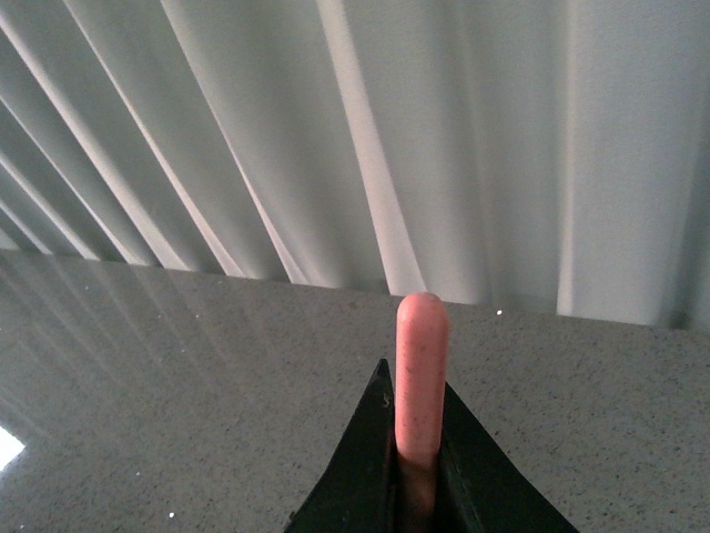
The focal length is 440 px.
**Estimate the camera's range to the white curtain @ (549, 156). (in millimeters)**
362 mm

